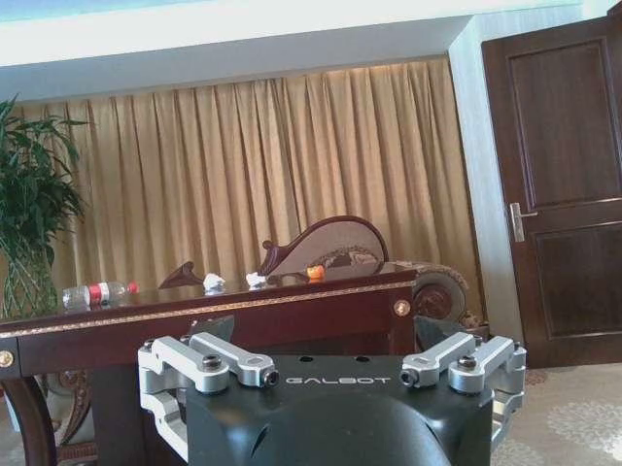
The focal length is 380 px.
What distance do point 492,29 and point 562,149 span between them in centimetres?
90.0

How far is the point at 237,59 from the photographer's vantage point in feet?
8.656

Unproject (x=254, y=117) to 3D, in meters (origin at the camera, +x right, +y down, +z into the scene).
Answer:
(-0.443, -0.969, 3.135)

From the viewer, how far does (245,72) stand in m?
2.865

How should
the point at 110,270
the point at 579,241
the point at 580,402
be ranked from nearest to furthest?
1. the point at 580,402
2. the point at 579,241
3. the point at 110,270

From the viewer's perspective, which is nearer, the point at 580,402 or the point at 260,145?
the point at 580,402

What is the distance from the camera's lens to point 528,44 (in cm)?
224.5

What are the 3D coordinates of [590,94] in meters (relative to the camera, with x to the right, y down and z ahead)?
(1.631, -0.813, 2.180)

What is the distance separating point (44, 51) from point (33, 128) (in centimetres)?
63.1

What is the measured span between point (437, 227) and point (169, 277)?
2.153 meters

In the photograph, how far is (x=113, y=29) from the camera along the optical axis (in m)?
2.319

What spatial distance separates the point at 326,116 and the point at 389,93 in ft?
1.873

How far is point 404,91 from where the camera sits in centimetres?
321.5

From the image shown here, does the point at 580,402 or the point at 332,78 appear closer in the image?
the point at 580,402

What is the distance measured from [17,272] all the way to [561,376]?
10.773 feet

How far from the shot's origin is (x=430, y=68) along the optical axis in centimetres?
323.2

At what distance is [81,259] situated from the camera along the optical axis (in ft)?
10.032

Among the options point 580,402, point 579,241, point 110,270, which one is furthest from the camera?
point 110,270

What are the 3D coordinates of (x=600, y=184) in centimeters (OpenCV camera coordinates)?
(167.5, -28.8, 216.3)

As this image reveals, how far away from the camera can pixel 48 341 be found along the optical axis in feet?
3.263

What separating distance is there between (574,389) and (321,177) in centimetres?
217.7

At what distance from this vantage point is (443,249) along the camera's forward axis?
10.421ft

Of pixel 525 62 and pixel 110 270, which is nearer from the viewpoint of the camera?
pixel 525 62
